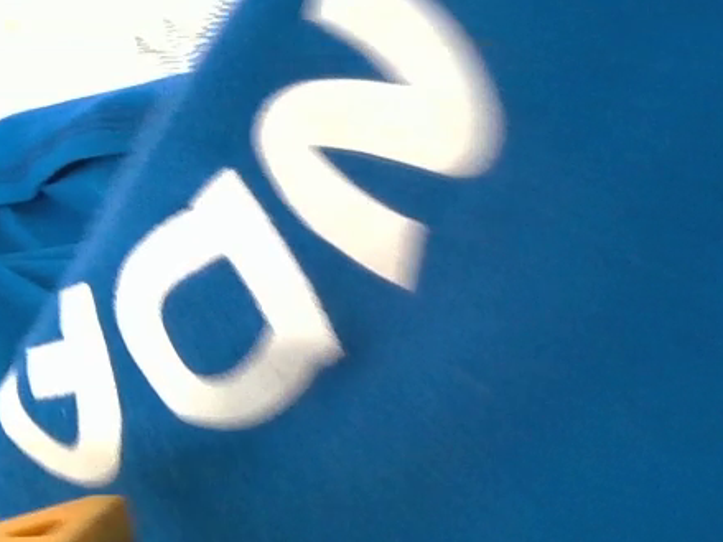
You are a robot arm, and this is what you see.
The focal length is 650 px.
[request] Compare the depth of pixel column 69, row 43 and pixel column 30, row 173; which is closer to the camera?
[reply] Pixel column 30, row 173
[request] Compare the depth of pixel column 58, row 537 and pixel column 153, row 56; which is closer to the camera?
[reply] Pixel column 58, row 537
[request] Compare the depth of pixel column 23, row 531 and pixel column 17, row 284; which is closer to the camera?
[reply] Pixel column 23, row 531
